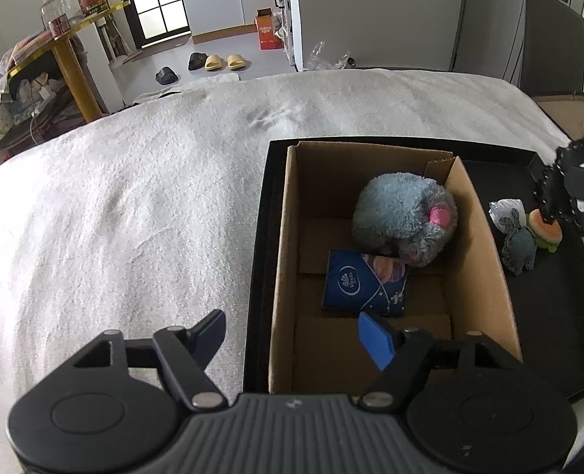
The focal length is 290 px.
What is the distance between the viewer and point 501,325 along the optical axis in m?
0.150

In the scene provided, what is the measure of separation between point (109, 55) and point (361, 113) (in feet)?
9.576

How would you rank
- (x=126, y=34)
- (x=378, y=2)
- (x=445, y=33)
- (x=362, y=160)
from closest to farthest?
(x=362, y=160) < (x=378, y=2) < (x=445, y=33) < (x=126, y=34)

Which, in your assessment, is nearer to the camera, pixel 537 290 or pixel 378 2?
pixel 537 290

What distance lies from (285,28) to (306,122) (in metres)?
1.460

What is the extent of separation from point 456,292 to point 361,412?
20.8cm

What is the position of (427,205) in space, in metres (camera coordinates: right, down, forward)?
(0.100, -0.024, 0.200)

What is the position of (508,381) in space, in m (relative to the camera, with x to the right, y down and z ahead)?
(0.058, 0.038, 0.055)

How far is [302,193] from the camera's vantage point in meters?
0.270

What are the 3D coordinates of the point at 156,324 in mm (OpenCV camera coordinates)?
(-133, 85, 255)

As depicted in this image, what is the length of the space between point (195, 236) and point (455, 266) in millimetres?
265

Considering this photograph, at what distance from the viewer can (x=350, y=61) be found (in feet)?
4.220

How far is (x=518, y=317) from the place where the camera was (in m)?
0.221

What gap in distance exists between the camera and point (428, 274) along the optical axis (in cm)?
24.9

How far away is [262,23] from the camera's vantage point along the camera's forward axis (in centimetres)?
156.0

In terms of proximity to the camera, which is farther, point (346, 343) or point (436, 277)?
point (436, 277)

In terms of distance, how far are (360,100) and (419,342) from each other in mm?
469

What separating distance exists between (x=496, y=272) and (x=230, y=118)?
44.5 cm

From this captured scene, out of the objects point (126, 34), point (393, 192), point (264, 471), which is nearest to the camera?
point (264, 471)

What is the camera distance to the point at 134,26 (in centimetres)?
202.1

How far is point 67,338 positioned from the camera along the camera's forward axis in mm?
249

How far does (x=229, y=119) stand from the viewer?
1.499 ft
